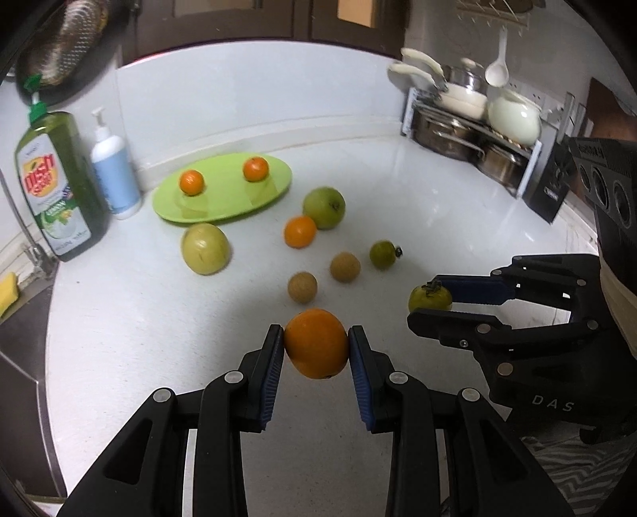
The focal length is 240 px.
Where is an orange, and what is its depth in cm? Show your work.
Position in the image: (316, 343)
Endpoints: (301, 312), (333, 376)
Size in pixels = sqrt((333 - 301)^2 + (376 - 312)^2) = 72 px
Actual size ≈ 3.5 cm
Depth = focal length * actual size / size in pixels = 240 * 3.5 / 72 = 11.7 cm
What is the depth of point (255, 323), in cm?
20.1
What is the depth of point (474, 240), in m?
0.30
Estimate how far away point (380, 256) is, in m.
0.24
